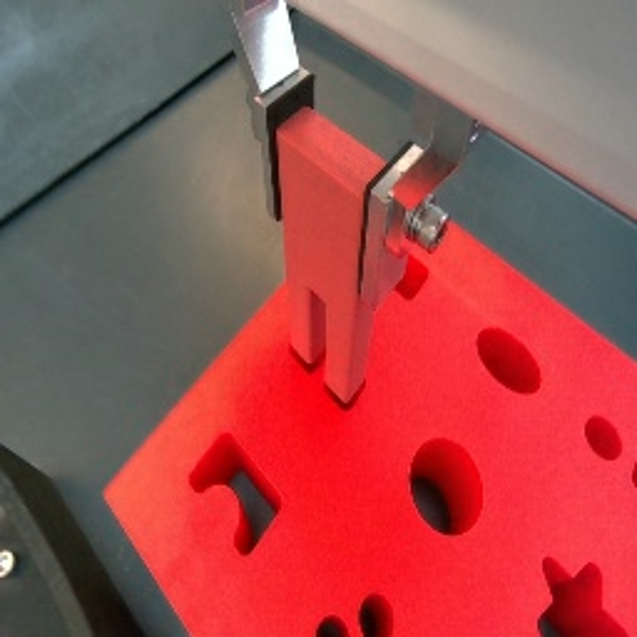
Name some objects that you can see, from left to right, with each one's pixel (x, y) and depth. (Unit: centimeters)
- black plastic part: [58, 585]; 16.0 cm
- red shape sorting board: [481, 478]; 18.9 cm

